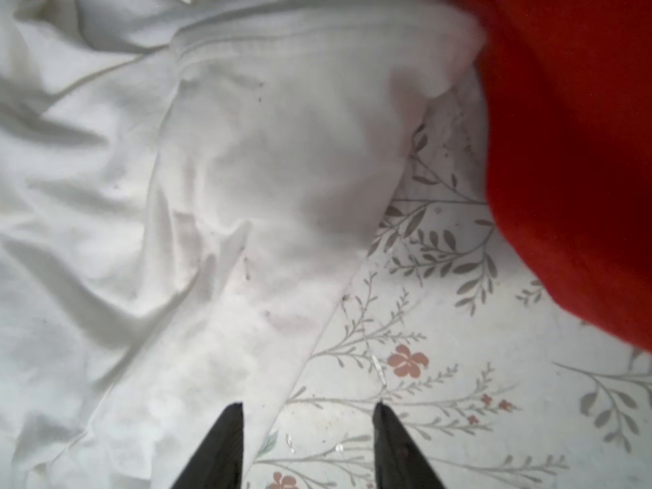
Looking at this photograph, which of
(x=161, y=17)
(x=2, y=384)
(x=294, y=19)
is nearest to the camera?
(x=294, y=19)

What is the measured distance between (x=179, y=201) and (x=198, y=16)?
0.07 metres

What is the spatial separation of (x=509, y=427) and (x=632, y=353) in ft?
0.16

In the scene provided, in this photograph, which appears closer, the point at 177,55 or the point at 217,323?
the point at 177,55

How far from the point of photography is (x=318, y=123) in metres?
0.11

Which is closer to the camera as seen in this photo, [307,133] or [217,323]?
[307,133]

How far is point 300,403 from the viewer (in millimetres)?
151

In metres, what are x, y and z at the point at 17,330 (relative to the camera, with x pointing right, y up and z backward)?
(-0.152, -0.040, -0.152)

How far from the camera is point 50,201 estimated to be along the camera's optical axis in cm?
13.6

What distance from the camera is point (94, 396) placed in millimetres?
150

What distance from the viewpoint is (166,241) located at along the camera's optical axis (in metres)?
0.14

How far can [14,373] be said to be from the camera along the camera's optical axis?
15.7 centimetres

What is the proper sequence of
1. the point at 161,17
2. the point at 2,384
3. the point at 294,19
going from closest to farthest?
1. the point at 294,19
2. the point at 161,17
3. the point at 2,384

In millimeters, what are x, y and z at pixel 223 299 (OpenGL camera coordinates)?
(-45, -22, -139)

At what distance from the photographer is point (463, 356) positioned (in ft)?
0.43

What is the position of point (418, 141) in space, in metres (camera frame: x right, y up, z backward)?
(0.032, 0.034, -0.116)

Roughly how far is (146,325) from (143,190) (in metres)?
0.06

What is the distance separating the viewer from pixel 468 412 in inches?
5.29

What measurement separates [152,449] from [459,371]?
0.497 feet

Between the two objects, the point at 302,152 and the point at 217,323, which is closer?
the point at 302,152

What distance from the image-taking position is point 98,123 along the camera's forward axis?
13.9 centimetres

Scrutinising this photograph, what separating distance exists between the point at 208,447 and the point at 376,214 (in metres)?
0.08

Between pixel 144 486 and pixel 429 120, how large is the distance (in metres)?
0.21
